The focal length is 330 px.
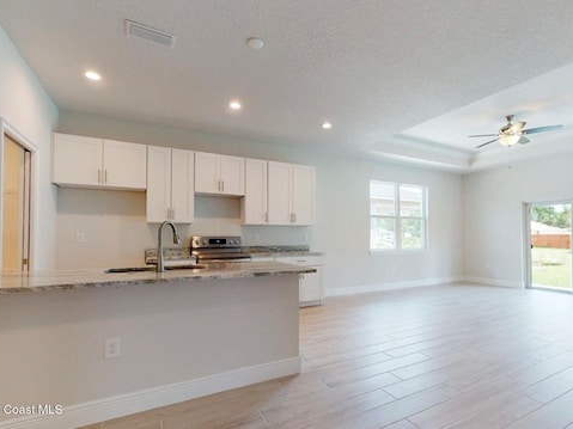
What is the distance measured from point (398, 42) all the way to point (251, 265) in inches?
86.3

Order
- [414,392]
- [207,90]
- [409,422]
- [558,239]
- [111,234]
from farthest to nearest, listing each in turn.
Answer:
[558,239]
[111,234]
[207,90]
[414,392]
[409,422]

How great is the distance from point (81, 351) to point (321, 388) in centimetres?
166

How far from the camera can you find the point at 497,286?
684 cm

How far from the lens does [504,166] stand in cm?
688

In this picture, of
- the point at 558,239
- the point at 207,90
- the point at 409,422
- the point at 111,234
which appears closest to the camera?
the point at 409,422

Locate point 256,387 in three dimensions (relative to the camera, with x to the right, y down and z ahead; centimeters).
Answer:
(-22, 134, 255)

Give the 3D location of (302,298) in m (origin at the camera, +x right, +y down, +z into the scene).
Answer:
(0.26, 1.32, 5.15)

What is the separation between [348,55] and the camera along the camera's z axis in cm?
276

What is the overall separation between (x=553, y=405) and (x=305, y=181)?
4168 mm

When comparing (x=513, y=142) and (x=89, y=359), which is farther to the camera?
(x=513, y=142)

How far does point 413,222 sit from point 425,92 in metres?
4.35

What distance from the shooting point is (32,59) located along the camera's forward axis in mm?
2994

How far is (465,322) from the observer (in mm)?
4198

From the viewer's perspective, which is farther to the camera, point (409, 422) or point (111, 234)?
point (111, 234)

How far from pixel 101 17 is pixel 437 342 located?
4173 millimetres

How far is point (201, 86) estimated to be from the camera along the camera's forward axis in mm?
3442

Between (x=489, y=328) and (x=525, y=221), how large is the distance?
3876 mm

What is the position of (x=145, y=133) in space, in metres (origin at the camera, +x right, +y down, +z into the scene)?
(-1.95, -1.13, 4.72)

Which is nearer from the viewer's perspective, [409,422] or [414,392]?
[409,422]

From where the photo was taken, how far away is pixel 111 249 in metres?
4.51

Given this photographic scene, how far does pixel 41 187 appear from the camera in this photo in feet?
12.0

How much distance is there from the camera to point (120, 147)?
14.1 ft
